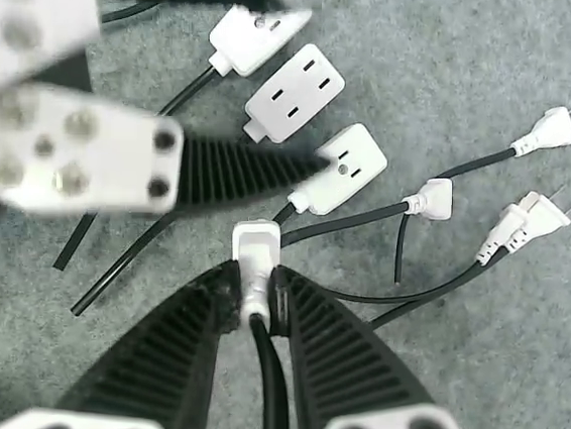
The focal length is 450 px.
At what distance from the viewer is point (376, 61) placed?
259 mm

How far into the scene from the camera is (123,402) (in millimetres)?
79

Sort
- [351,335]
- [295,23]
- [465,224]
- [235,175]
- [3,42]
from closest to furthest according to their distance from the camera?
[3,42], [351,335], [235,175], [295,23], [465,224]

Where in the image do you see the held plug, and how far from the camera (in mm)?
(255, 247), 142 mm

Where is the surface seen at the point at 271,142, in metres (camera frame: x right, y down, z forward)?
(-0.007, -0.039, 0.249)

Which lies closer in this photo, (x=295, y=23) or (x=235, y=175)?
(x=235, y=175)

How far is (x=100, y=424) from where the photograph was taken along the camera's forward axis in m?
0.07

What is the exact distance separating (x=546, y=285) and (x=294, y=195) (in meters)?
0.17

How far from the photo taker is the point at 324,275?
0.858ft

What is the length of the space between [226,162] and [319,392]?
6.2 centimetres

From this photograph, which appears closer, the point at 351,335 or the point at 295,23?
the point at 351,335

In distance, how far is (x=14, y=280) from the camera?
0.774 ft

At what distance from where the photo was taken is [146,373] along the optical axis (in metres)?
0.09

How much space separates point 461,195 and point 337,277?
9.0 centimetres

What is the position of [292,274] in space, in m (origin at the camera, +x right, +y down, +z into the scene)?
(0.002, 0.017, 0.127)

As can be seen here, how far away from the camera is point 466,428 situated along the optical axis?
0.28 m

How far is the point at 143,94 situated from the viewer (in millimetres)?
239
